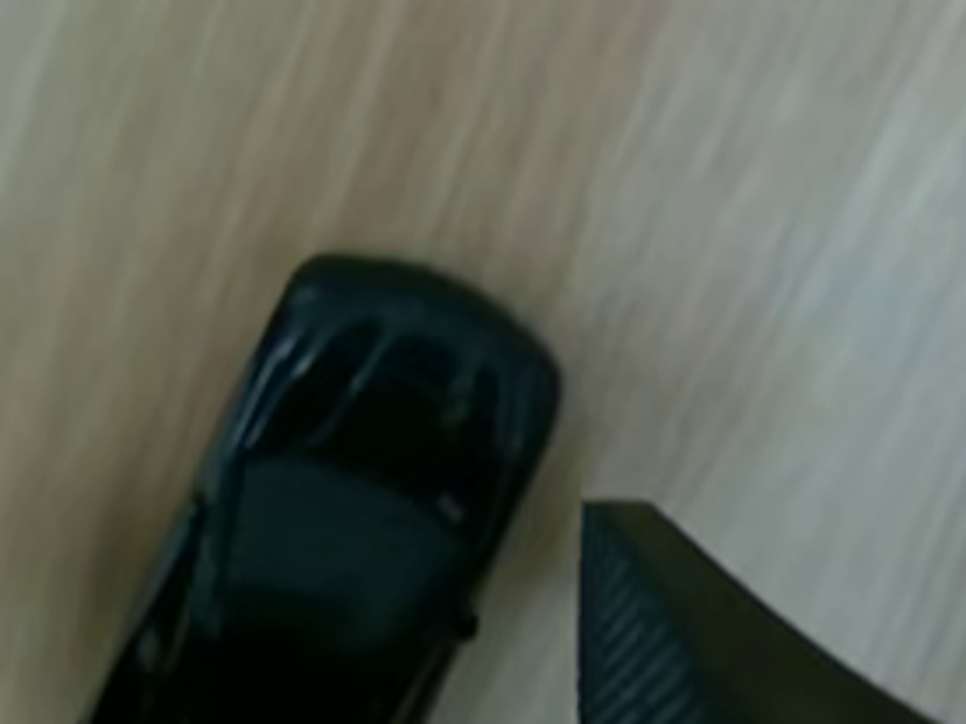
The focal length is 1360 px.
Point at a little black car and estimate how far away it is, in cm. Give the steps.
Position in the image: (306, 676)
Edge pixels: (156, 575), (431, 705)
Apparent span = √((431 − 156)² + (705 − 575)²) = 304 px
Physical span ≈ 2.7 cm
Distance from the camera = focal length × physical span ÷ apparent span = 1360 × 2.7 ÷ 304 = 12.1 cm
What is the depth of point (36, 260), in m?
0.131
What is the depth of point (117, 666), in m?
0.124
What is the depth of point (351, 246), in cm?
13.2
